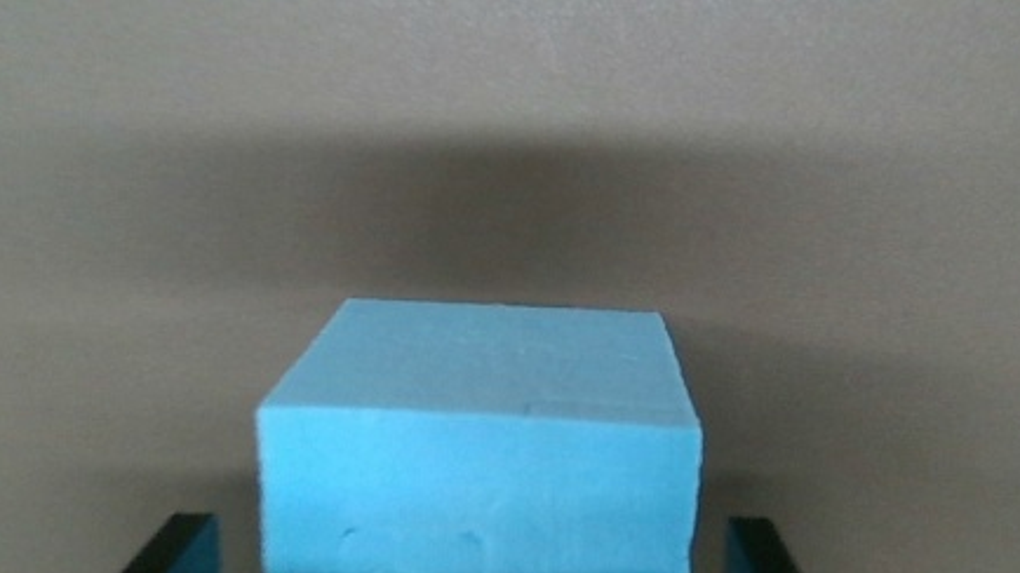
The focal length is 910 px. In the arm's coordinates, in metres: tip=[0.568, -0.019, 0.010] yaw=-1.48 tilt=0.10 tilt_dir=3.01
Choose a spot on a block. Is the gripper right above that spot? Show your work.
Block: at (478, 494)
Where the gripper would land: (474, 539)
Error right in the image ~ 0.005 m
Error up in the image ~ 0.030 m
Image right, in the arm's axes = (cos(yaw), sin(yaw)) = (cos(-1.48), sin(-1.48)) = (0.091, -0.996)
Image up, in the arm's axes = (-sin(yaw), cos(yaw)) = (0.996, 0.091)
Move = error right * image right + error up * image up = 0.005 * (0.091, -0.996) + 0.030 * (0.996, 0.091) = (0.030, -0.002) m
Goal = tip + move = (0.568, -0.019) + (0.030, -0.002) = (0.598, -0.021) m
Length of the move = sqrt(0.030**2 + (-0.002)**2) = 0.030 m
Lined up (within 0.02 m)? 0.030 >= 0.02, so no
